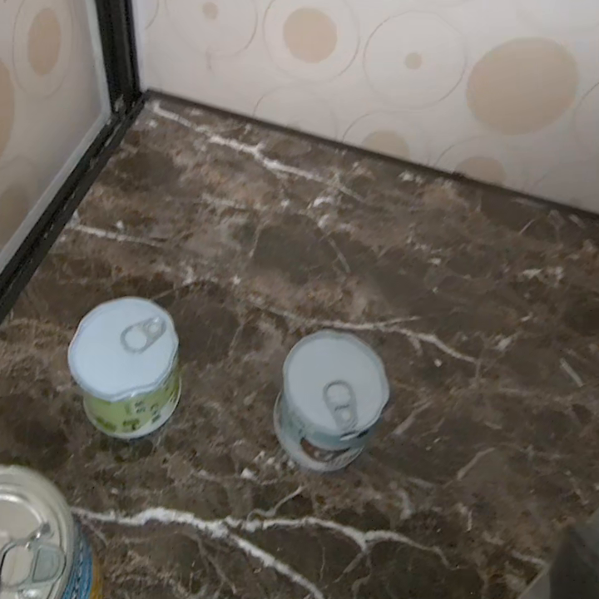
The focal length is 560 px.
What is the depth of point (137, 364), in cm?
38.6
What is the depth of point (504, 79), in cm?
57.1
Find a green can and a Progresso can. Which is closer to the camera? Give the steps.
Green can: pixel (123, 344), depth ≈ 39.4 cm
Progresso can: pixel (7, 500), depth ≈ 28.2 cm
Comparison: 28.2 < 39.4
Closer: Progresso can
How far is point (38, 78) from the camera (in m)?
0.542
